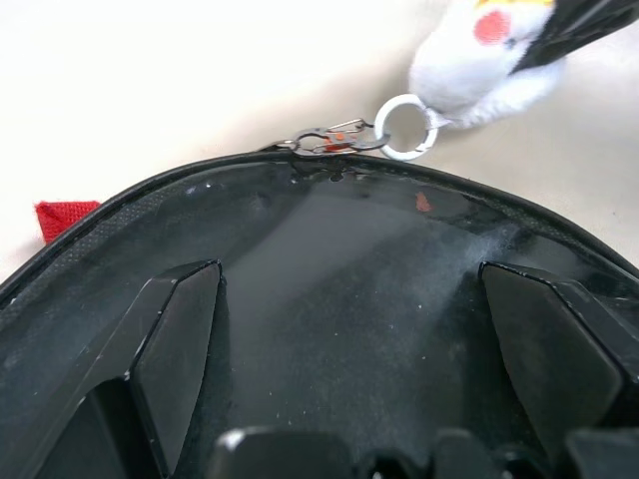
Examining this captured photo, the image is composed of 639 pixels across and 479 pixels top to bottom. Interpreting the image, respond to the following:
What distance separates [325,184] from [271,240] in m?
0.026

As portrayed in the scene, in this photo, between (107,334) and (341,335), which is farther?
(341,335)

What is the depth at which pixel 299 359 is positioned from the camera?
0.093m

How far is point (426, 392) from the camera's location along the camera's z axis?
89 millimetres

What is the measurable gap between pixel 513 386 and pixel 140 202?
103mm

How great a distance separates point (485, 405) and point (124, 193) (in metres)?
0.104

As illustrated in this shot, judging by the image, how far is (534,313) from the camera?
0.258 feet

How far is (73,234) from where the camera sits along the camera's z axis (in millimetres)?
100

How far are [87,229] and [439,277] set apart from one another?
94 mm

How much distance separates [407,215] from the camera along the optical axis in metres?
0.117

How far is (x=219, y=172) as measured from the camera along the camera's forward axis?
118 millimetres

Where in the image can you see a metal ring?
[403, 128]

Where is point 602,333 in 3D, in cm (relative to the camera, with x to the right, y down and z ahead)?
(4.6, 1.5, 6.4)

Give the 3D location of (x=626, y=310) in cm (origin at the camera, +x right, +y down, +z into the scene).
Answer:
(7.7, 1.7, 9.7)

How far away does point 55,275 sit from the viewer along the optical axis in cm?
9.8

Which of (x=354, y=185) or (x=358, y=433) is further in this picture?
(x=354, y=185)

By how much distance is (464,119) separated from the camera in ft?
0.428
